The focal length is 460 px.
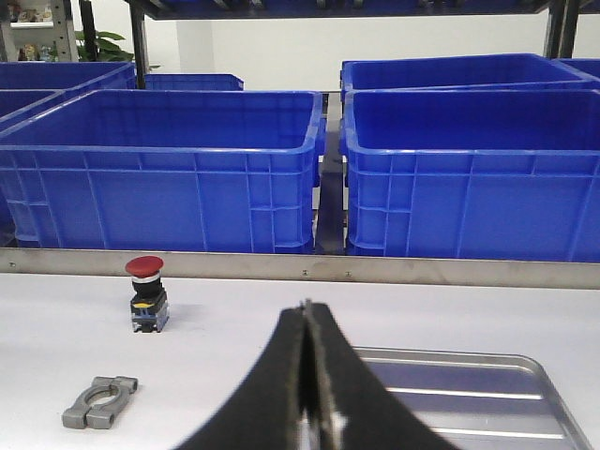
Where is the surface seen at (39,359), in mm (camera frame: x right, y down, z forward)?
(-254, 143, 459)

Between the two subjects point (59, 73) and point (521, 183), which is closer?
point (521, 183)

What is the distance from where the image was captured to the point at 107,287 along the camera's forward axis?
60.1cm

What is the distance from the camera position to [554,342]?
47.7 centimetres

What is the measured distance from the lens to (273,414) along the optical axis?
0.229ft

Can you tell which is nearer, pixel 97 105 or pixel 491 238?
pixel 491 238

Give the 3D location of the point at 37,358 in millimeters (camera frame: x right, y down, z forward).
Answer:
(-256, 143, 461)

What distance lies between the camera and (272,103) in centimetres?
82.5

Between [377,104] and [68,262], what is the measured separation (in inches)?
21.59

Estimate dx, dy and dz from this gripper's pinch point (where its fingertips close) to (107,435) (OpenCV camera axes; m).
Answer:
(-0.152, 0.142, 0.250)

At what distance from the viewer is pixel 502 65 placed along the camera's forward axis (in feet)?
3.442

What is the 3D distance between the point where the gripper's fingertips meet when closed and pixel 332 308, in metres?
0.433

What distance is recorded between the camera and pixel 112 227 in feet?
2.035

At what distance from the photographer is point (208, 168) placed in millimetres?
566

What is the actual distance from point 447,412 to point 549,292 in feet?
0.900

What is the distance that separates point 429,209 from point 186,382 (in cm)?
33.8

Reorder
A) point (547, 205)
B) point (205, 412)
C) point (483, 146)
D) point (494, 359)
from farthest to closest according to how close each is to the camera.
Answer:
point (483, 146) → point (547, 205) → point (494, 359) → point (205, 412)

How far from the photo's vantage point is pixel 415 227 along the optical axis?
0.578m

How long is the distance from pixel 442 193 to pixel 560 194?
0.131 metres

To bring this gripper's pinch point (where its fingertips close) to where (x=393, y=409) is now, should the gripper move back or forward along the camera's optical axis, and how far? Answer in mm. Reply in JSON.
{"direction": "back", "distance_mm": 46}

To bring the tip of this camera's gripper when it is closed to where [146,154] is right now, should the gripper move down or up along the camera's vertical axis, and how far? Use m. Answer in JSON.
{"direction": "up", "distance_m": 0.105}

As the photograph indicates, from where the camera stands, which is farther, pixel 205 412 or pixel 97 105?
pixel 97 105

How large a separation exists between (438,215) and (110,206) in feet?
1.372

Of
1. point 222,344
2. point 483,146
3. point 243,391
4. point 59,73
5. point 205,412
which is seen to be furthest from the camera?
point 59,73

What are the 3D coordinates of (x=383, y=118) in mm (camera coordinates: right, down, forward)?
(154, -169, 818)

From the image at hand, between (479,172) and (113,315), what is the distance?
1.484 ft

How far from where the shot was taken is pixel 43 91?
85.0cm
